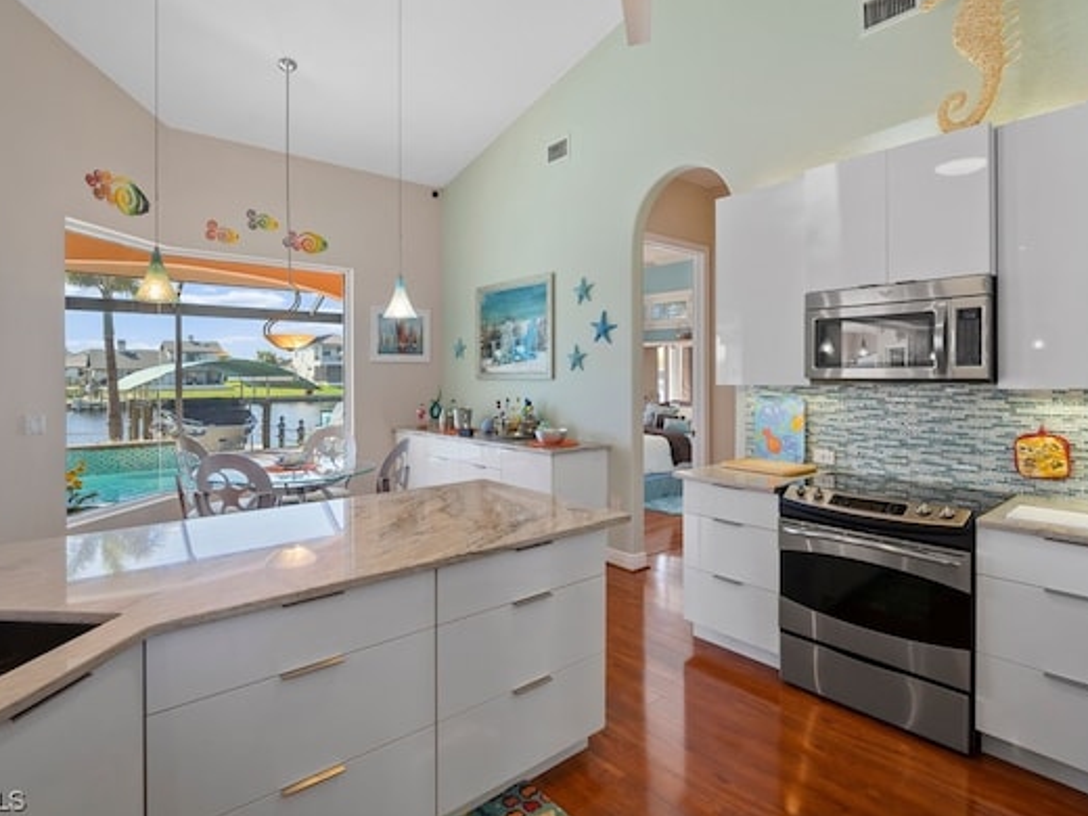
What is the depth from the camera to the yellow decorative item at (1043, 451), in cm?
238.7
